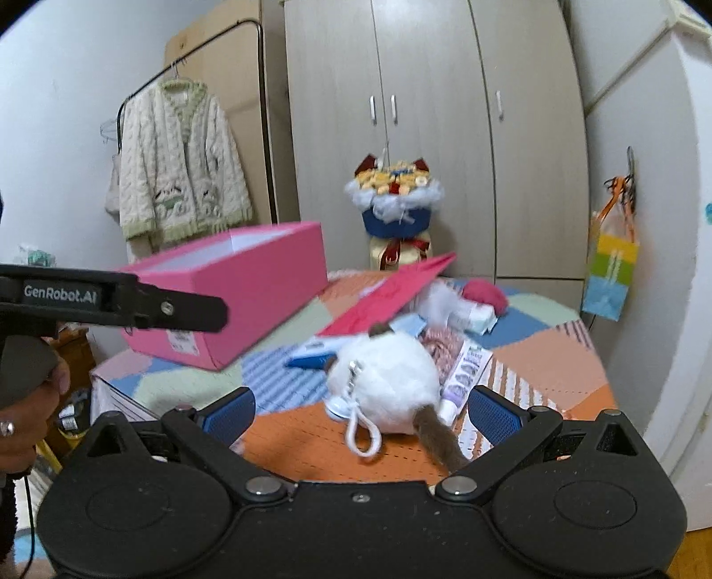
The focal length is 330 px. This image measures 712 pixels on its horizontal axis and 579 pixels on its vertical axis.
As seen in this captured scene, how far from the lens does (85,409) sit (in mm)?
809

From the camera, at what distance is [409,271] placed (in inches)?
15.72

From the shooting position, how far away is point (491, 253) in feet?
3.489

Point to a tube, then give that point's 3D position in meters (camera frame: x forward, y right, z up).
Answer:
(465,377), at (0.266, 0.089, -0.052)

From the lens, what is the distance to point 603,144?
73.4 centimetres

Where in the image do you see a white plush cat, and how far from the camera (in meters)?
(387, 387), 0.199 meters

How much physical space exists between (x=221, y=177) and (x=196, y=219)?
22.1 cm

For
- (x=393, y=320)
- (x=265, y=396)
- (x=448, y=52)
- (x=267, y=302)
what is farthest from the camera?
(x=448, y=52)

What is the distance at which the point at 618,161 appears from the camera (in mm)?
640

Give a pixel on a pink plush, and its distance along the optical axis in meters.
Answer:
(484, 295), 0.395 meters

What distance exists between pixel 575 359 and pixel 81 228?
1816 mm

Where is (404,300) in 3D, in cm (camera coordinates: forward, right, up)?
(32.3, 4.3, 1.3)

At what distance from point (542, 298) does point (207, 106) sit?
1348 millimetres

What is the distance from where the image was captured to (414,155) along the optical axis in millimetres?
1009

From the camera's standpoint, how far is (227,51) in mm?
1085

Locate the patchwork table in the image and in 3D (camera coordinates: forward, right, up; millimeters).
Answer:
(547,356), at (310, 199, -44)

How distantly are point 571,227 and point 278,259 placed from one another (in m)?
1.009

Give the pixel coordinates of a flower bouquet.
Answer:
(394, 200)

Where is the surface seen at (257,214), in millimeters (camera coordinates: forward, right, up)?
(1355, -447, 436)

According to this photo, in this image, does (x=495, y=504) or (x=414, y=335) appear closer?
(x=495, y=504)

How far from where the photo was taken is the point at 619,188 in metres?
0.570
